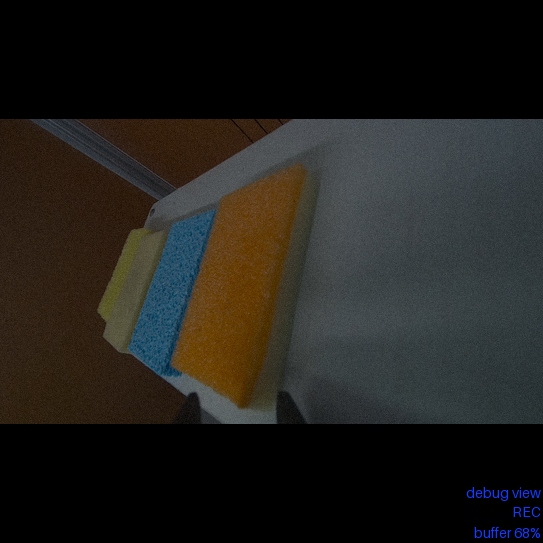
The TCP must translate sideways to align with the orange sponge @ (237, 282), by 0.1 centimeters to the right.
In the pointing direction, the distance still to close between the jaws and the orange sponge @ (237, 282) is 5.1 centimeters.
